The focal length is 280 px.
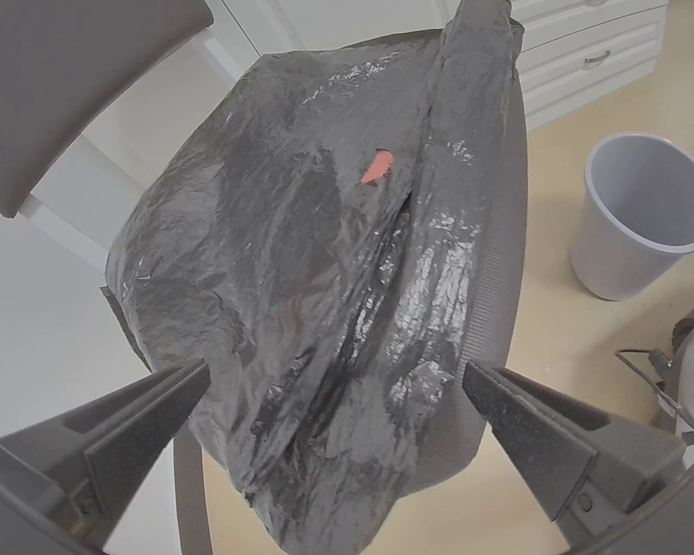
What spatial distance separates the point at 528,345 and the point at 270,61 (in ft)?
2.09

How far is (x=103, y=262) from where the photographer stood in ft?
0.88

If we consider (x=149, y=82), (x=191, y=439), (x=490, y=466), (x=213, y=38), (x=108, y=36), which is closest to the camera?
(x=108, y=36)

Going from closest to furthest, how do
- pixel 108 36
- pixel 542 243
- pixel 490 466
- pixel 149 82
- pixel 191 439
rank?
1. pixel 108 36
2. pixel 149 82
3. pixel 490 466
4. pixel 542 243
5. pixel 191 439

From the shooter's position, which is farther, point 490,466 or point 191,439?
point 191,439

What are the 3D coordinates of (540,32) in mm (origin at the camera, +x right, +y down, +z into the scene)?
(450, -521, 401)

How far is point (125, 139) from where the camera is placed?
1.419 ft

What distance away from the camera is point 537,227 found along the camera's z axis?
565mm

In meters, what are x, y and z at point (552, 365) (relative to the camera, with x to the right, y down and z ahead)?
(0.375, 0.176, 0.453)

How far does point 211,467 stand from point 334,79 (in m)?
0.89

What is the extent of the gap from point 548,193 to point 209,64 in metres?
0.77

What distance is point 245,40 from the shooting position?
0.35m

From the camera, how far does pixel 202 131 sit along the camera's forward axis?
0.903ft

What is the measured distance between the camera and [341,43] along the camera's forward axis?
39.1cm

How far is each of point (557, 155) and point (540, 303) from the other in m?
0.42

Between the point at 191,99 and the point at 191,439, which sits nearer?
the point at 191,99

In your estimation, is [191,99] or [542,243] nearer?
[191,99]

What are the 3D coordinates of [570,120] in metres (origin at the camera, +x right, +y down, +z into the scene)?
(0.670, -0.427, 0.611)

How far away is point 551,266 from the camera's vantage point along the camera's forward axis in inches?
20.49

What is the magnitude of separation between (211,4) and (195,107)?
191mm

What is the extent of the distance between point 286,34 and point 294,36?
0.045 feet

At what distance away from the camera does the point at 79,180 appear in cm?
42.5

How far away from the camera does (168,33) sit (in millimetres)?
232
